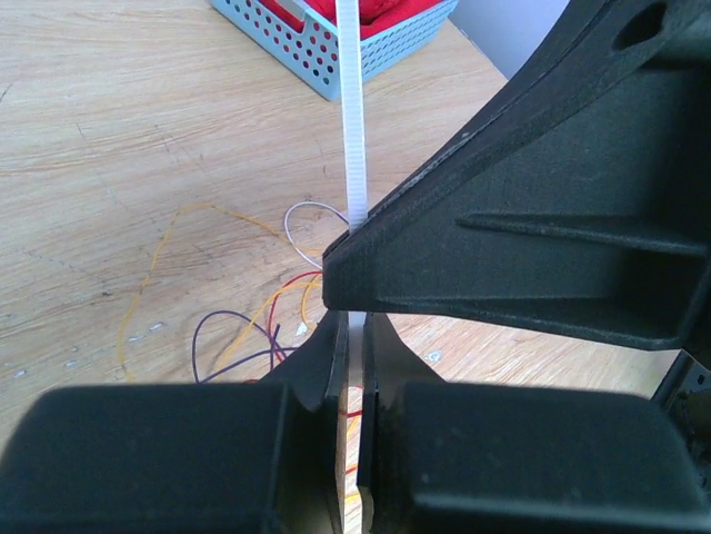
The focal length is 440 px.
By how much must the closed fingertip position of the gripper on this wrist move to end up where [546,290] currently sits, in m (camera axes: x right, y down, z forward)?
(0.053, -0.012, -0.042)

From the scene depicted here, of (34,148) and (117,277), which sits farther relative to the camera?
(34,148)

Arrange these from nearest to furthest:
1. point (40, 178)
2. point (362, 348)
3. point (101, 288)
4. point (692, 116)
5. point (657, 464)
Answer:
point (657, 464) < point (692, 116) < point (362, 348) < point (101, 288) < point (40, 178)

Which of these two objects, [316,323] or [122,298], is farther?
[316,323]

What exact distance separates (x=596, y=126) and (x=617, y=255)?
0.033m

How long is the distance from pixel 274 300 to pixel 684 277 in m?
0.288

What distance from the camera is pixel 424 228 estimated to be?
99 millimetres

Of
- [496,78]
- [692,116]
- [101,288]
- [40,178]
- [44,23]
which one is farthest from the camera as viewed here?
[496,78]

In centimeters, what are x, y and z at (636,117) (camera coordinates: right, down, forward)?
(5.6, -3.0, 8.7)

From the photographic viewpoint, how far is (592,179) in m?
0.094

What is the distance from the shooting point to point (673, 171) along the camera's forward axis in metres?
0.091

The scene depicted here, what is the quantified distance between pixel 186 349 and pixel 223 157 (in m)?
0.187

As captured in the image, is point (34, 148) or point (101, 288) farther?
point (34, 148)

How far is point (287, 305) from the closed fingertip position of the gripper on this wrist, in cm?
20.7

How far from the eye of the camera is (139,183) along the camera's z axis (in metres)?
0.356

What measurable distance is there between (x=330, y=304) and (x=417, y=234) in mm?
28

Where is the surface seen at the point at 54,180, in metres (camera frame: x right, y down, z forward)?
(-0.231, -0.067, 0.331)

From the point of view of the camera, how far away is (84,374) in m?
0.275

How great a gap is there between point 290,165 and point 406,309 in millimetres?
346

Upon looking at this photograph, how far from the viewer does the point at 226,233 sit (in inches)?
14.29

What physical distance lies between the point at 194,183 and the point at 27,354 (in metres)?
0.179

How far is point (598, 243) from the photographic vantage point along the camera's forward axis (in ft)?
0.333

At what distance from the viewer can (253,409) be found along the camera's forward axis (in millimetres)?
34

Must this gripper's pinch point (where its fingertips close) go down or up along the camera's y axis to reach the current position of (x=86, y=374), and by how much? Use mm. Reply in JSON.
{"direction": "down", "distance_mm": 50}

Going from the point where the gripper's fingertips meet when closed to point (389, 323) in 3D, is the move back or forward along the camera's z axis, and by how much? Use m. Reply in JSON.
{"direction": "back", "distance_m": 0.026}

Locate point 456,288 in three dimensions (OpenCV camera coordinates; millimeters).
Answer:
(25, 5, 107)

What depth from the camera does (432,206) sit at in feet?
0.315
